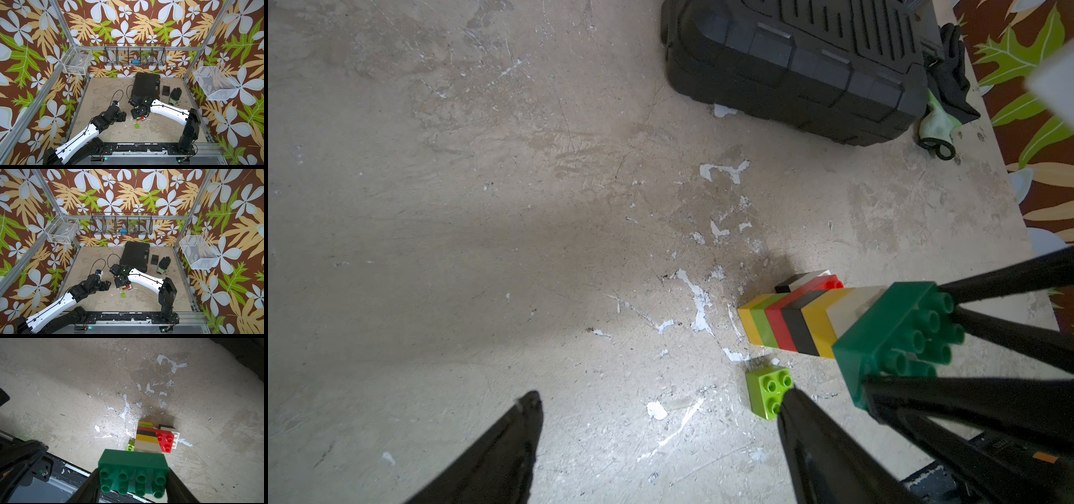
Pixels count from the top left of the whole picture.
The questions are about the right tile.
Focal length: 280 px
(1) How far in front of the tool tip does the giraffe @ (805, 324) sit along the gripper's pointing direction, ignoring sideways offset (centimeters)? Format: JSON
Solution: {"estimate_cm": 8.2}
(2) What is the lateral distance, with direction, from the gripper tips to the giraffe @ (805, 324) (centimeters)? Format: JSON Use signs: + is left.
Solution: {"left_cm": -9.0}
